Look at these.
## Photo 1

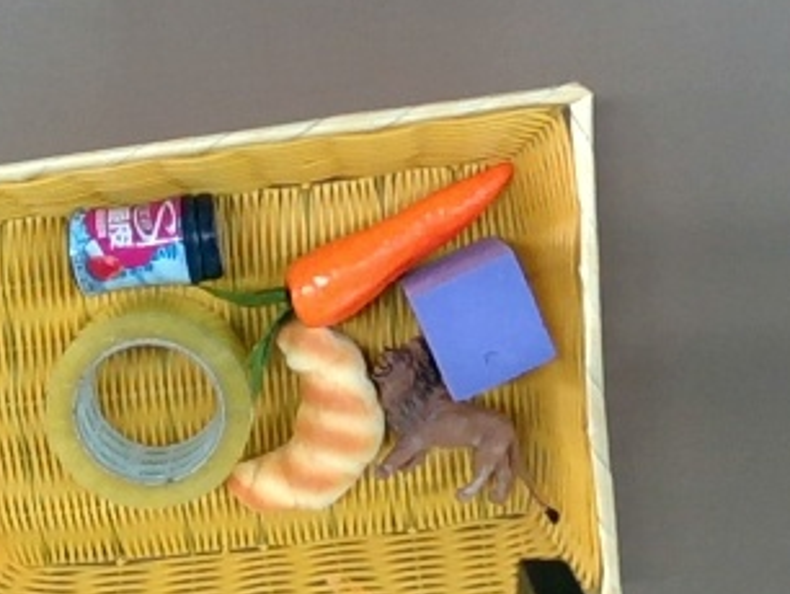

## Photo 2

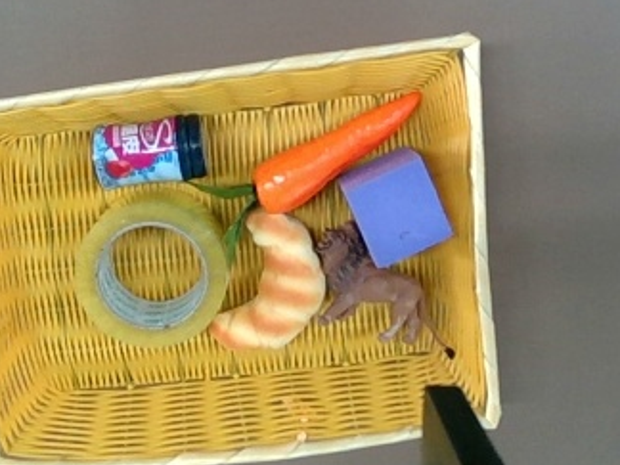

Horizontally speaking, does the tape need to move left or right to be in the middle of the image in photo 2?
right

